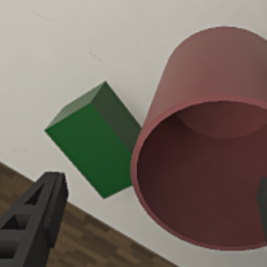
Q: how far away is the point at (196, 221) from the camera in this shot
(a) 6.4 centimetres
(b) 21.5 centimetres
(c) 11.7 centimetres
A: (b) 21.5 centimetres
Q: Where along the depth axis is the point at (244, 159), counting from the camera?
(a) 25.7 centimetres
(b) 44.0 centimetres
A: (a) 25.7 centimetres
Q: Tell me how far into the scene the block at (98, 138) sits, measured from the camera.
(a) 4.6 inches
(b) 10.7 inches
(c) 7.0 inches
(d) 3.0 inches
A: (b) 10.7 inches
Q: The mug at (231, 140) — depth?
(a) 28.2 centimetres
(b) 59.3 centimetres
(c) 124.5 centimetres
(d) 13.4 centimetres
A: (a) 28.2 centimetres
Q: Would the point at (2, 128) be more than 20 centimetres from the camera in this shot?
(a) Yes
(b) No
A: (a) Yes
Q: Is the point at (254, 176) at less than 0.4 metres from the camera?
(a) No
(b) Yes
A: (b) Yes
